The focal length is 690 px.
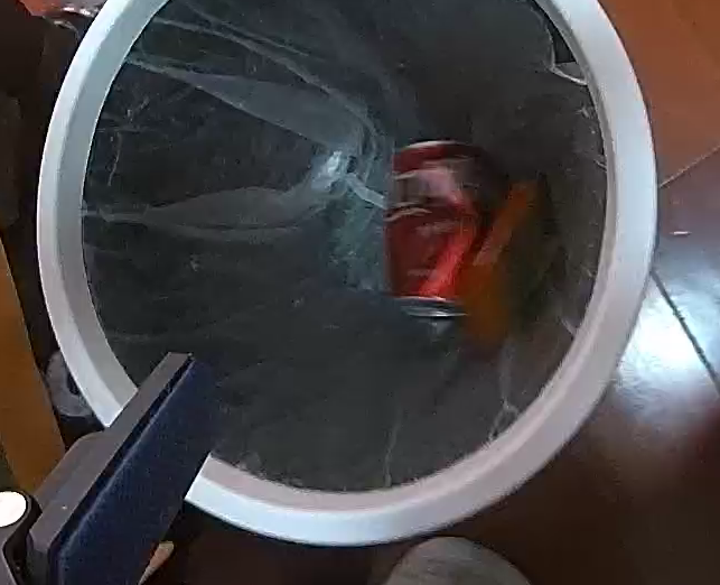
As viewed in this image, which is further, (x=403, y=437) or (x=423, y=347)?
(x=423, y=347)

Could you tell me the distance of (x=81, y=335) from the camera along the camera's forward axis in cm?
27.1

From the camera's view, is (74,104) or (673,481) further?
(673,481)

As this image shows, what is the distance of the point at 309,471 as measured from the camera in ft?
0.876

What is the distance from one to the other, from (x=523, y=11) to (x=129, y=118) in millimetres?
179

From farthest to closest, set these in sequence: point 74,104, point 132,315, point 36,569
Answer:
point 132,315 → point 74,104 → point 36,569

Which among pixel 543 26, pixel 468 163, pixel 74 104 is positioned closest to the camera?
pixel 543 26

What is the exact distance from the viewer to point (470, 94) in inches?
14.14

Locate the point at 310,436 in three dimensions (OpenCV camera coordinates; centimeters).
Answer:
(-2.3, 6.3, 29.8)

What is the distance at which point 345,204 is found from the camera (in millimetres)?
477

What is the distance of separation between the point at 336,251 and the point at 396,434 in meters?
0.196

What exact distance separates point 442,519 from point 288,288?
0.215 m

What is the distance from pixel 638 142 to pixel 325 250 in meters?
0.286

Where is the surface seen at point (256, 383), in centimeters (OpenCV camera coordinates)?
(-5.0, 4.4, 32.8)

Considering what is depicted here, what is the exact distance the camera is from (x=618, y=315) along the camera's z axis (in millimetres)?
205

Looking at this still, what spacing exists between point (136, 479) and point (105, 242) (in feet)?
0.742

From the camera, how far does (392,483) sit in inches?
9.63

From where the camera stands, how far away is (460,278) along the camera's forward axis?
0.428 meters

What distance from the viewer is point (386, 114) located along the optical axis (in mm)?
421

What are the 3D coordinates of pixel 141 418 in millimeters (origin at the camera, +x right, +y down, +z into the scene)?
(-32, 19, 96)

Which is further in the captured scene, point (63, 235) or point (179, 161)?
point (179, 161)

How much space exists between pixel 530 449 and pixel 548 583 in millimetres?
328

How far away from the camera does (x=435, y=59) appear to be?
1.093 feet
